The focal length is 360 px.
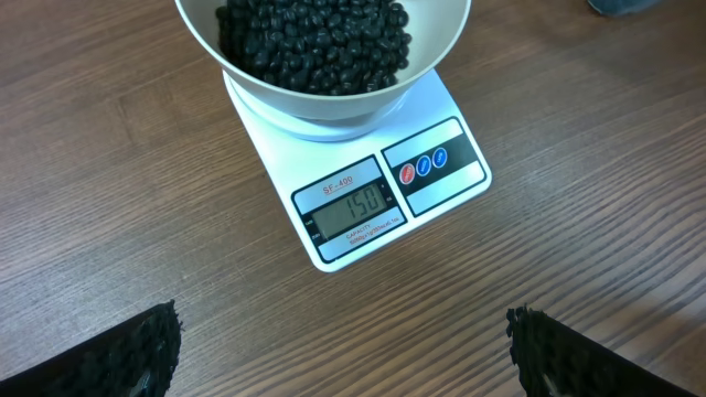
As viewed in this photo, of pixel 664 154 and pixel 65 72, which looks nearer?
pixel 65 72

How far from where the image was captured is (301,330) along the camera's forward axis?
0.822 ft

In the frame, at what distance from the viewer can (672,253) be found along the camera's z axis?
0.971 feet

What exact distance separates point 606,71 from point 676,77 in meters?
0.072

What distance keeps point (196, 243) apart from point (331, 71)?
0.152 metres

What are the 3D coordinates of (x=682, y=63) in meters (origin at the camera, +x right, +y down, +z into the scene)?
(0.314, -0.130, 0.340)

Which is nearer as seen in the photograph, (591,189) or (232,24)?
(232,24)

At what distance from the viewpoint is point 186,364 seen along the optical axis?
0.780 feet

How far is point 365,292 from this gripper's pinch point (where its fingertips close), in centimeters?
17.0

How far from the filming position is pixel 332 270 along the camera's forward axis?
0.810 ft

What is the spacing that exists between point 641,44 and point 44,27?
52.1cm

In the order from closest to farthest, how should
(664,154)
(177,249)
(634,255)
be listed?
(177,249) < (634,255) < (664,154)

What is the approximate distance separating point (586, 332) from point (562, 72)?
22.4 cm

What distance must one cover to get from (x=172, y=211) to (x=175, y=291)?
57 mm

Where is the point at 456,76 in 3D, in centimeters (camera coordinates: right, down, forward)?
(8.8, -10.6, 30.9)

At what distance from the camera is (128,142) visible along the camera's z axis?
26.5cm

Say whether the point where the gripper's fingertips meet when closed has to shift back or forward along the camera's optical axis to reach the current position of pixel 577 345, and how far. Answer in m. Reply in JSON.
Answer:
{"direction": "back", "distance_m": 0.021}

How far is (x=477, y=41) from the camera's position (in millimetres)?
319

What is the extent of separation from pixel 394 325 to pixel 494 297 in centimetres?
8.1

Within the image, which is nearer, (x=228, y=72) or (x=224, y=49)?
(x=228, y=72)

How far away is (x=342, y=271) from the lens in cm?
26.2

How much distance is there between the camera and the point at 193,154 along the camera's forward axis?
0.269 m

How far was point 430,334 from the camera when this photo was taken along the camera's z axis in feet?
0.852

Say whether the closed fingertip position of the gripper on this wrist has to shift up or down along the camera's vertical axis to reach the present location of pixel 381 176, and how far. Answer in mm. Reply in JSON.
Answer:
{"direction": "up", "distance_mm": 50}

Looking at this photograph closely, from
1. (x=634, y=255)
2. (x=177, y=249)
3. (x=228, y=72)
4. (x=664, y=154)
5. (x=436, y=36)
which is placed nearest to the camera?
(x=228, y=72)

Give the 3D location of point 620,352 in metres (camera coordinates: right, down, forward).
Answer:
(0.205, 0.118, 0.273)

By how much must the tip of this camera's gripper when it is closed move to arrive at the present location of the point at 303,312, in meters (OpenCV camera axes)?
(-0.035, 0.046, 0.158)
